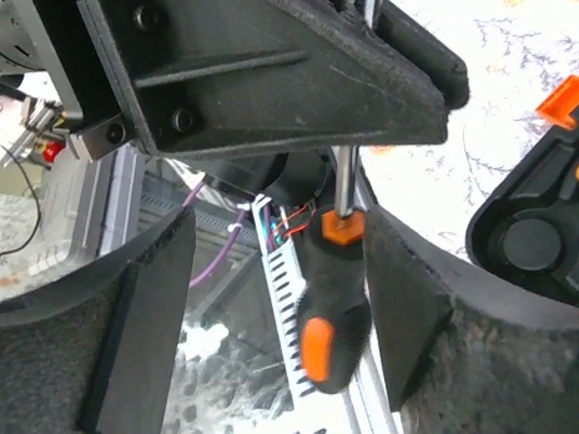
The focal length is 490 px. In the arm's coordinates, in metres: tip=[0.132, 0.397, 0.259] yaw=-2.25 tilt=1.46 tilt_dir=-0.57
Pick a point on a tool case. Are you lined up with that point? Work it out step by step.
Tool case: pixel (577, 227)
Going straight down, the gripper lands at: (551, 334)
Error right in the picture ≈ 0.035 m
Error up in the picture ≈ 0.059 m
Picture right, in the arm's axes = (cos(yaw), sin(yaw)) = (cos(-2.25), sin(-2.25)) = (-0.628, -0.778)
Picture up, in the arm's axes = (-sin(yaw), cos(yaw)) = (0.778, -0.628)
Move = error right × picture right + error up × picture up = 0.035 × (-0.628, -0.778) + 0.059 × (0.778, -0.628) = (0.024, -0.064) m
Goal = tip + move = (0.132, 0.397) + (0.024, -0.064) = (0.156, 0.333) m
Distance to move = √(0.024² + (-0.064)²) = 0.068 m
Lined up (within 0.02 m)? 0.068 ≥ 0.02, so no
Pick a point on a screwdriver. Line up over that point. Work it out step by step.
Screwdriver: pixel (335, 318)
Going straight down, the gripper lands at: (551, 334)
Error right in the picture ≈ -0.011 m
Error up in the picture ≈ -0.022 m (measured parallel to the ground, though from here the point appears above the landing spot)
Picture right, in the arm's axes = (cos(yaw), sin(yaw)) = (cos(-2.25), sin(-2.25)) = (-0.628, -0.778)
Picture up, in the arm's axes = (-sin(yaw), cos(yaw)) = (0.778, -0.628)
Move = error right × picture right + error up × picture up = -0.011 × (-0.628, -0.778) + (-0.022) × (0.778, -0.628) = (-0.010, 0.022) m
Goal = tip + move = (0.132, 0.397) + (-0.010, 0.022) = (0.122, 0.419) m
Distance to move = √((-0.010)² + 0.022²) = 0.024 m
Lined up already (within 0.02 m)? 0.024 ≥ 0.02, so no
